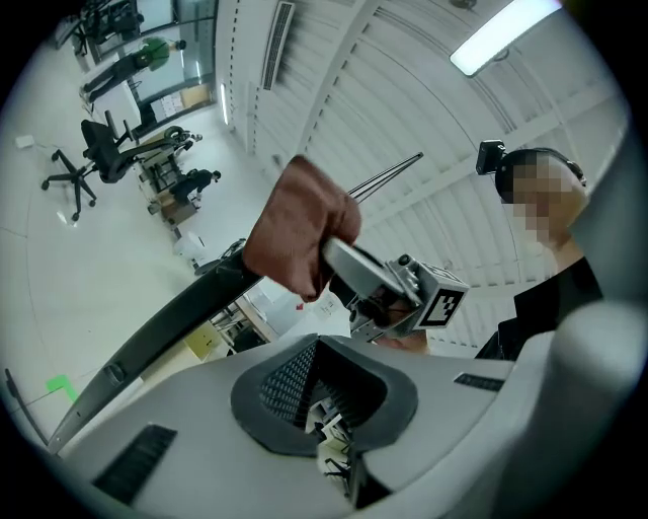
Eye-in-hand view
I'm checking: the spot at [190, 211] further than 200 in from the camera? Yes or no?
no
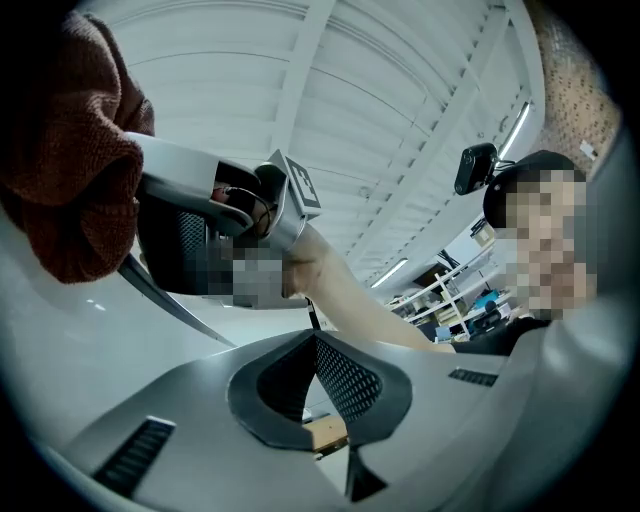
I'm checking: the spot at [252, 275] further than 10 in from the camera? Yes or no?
no
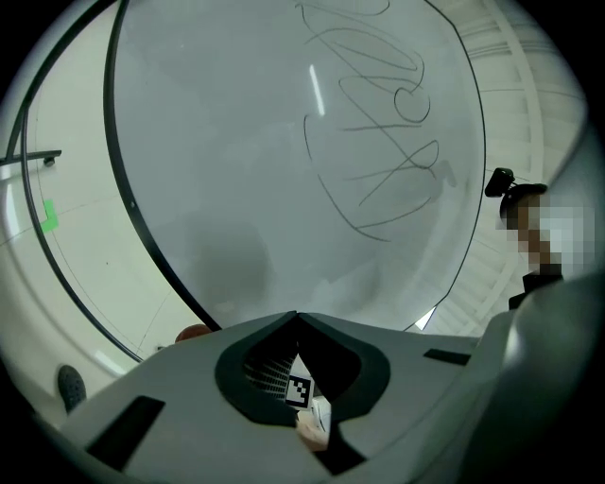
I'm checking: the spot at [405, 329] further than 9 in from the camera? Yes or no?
yes
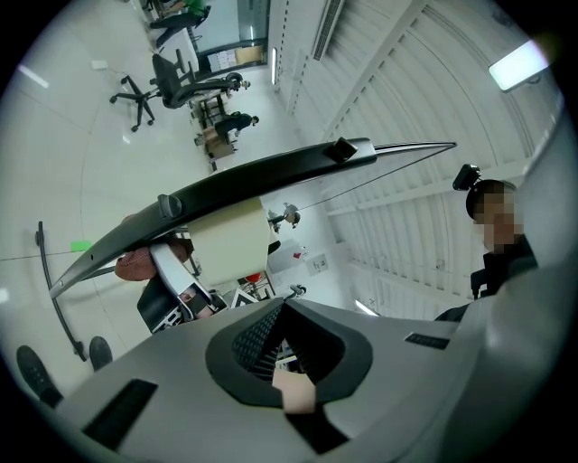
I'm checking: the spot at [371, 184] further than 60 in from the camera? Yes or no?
yes
